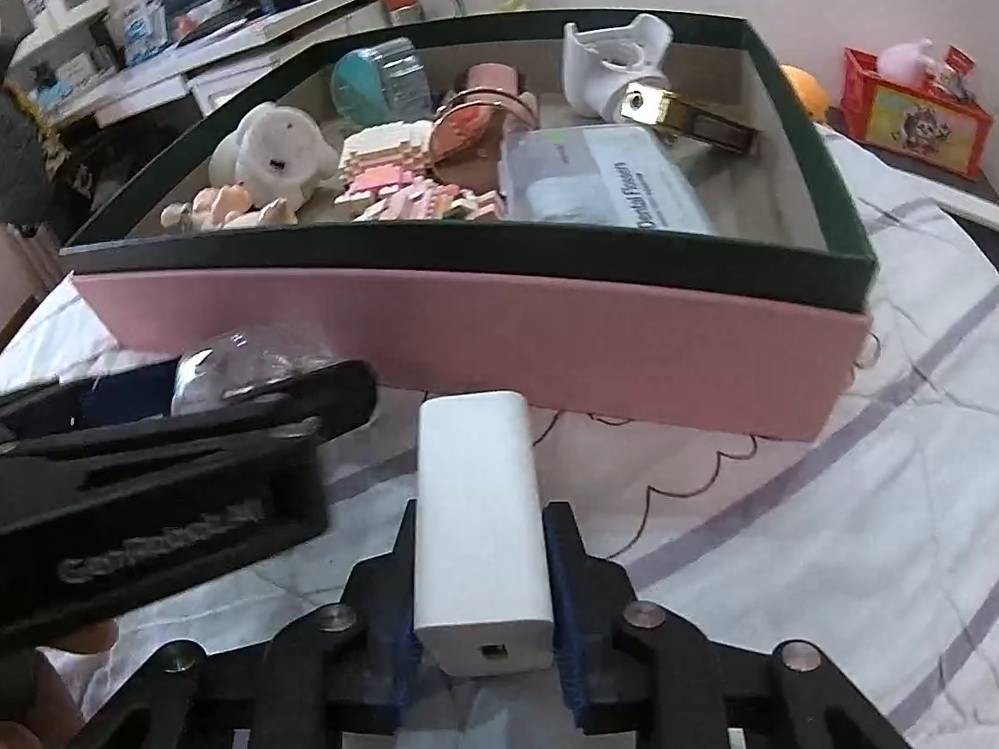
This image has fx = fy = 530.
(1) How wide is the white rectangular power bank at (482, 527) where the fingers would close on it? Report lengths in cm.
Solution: 2.3 cm
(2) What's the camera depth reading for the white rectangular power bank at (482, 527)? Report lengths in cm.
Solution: 9.4 cm
